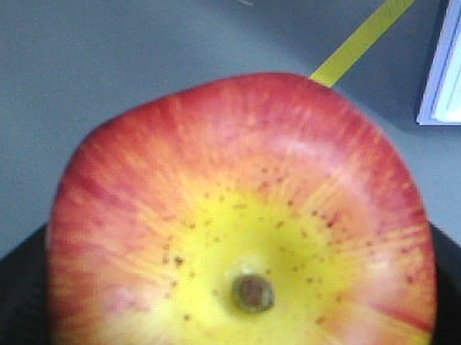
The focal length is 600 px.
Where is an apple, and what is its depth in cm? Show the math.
Position in the image: (242, 249)
Edges: (48, 245), (432, 245)
Size in pixels = 432 - 48 = 384 px
Real size ~ 6.3 cm
Distance from the camera = focal length * real size / size in pixels = 600 * 6.3 / 384 = 9.8 cm
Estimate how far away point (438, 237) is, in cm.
10.9
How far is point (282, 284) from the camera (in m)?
0.096
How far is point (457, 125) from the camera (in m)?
1.241
